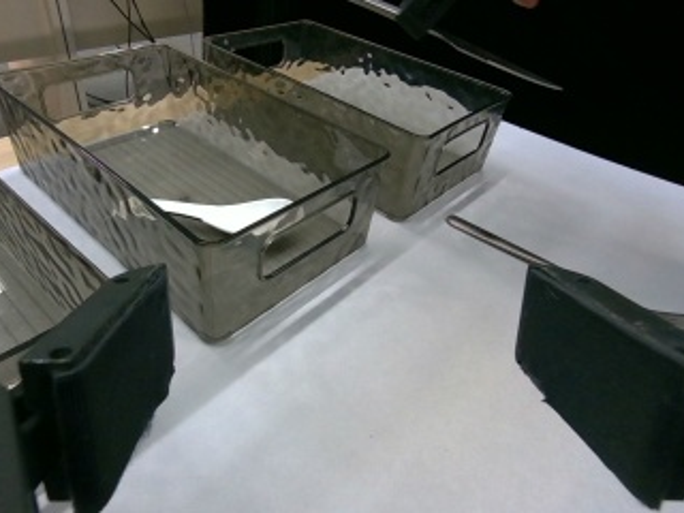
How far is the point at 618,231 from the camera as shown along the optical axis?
41.9 centimetres

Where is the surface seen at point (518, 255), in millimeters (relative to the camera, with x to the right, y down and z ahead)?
(136, -1, 368)

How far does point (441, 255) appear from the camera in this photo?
360 millimetres

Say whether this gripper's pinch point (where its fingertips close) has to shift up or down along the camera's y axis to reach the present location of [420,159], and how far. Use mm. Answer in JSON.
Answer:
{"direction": "up", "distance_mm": 80}

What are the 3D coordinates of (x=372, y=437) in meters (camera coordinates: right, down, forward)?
(0.015, 0.092, 0.236)

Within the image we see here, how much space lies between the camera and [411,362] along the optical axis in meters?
0.28

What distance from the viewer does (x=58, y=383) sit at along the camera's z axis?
5.8cm

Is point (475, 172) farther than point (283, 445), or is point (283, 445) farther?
point (475, 172)

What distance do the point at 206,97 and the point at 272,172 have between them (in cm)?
9.5

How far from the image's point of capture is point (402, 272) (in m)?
0.34

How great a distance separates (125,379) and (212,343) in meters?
0.20

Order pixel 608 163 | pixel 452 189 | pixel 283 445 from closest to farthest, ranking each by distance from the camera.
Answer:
pixel 283 445, pixel 452 189, pixel 608 163

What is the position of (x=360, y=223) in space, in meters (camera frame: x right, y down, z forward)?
(0.012, -0.023, 0.325)

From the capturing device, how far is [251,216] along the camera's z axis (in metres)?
0.33

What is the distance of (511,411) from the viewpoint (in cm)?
26.0

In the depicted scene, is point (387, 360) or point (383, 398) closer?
point (383, 398)

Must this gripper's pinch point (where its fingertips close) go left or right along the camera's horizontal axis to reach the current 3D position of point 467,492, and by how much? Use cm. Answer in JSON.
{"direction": "right", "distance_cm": 5.7}

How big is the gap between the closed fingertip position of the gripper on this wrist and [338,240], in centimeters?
19.9

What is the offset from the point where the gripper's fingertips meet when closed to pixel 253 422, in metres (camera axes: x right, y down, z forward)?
(-0.047, 0.076, 0.118)

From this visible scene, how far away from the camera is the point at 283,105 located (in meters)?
0.35

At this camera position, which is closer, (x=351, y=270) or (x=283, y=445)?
(x=283, y=445)

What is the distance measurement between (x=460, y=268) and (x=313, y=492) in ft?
0.65

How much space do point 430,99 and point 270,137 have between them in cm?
19.3

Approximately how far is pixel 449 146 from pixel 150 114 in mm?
281

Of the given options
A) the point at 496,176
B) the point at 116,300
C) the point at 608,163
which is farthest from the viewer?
the point at 608,163

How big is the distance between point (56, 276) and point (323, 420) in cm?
15.9

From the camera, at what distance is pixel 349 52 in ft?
1.71
